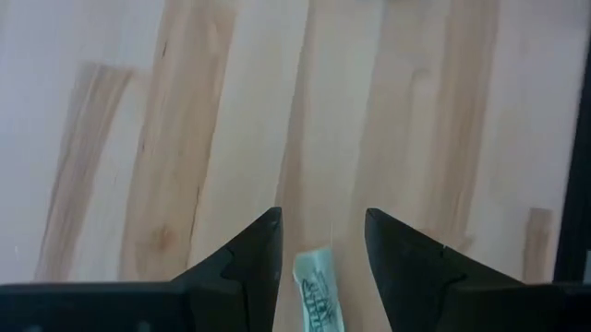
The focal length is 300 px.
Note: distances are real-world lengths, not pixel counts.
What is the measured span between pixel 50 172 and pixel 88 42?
0.081m

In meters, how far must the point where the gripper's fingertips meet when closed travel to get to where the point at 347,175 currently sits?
0.083

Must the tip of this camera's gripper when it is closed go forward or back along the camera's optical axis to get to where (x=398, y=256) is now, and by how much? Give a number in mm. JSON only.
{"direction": "back", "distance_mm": 31}

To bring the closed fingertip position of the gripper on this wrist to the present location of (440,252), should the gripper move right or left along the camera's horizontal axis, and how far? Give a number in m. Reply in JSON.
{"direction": "right", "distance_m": 0.024}

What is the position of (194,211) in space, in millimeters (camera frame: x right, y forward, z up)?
(-63, 182, -26)

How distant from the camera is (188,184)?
181 millimetres

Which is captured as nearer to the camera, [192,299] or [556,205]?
[192,299]

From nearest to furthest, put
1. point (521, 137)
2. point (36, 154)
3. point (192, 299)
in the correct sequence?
point (192, 299), point (36, 154), point (521, 137)

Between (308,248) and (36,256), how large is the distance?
0.162 metres

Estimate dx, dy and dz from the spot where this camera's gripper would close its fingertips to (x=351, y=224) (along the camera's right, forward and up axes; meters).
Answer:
(0.023, 0.079, -0.016)

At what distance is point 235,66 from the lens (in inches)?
7.24

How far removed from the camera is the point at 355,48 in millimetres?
189

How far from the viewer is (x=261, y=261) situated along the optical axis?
70mm

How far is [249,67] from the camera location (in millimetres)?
185

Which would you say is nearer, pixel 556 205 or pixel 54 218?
pixel 54 218

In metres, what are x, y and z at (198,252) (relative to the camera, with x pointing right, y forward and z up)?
(-0.061, 0.182, -0.051)

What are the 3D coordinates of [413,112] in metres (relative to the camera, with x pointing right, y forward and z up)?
(0.074, 0.192, 0.036)

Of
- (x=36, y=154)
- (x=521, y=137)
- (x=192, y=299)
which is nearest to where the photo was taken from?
(x=192, y=299)

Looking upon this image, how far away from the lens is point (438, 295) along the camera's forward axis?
0.061m

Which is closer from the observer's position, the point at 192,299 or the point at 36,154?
the point at 192,299

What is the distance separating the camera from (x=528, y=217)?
0.647 ft

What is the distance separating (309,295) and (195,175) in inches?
3.89

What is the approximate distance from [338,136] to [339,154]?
1.1 cm

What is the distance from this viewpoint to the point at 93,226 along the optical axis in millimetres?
177

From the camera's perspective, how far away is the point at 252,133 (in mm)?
184

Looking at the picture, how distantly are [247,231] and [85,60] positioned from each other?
0.551 feet

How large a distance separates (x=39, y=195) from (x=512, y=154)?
297mm
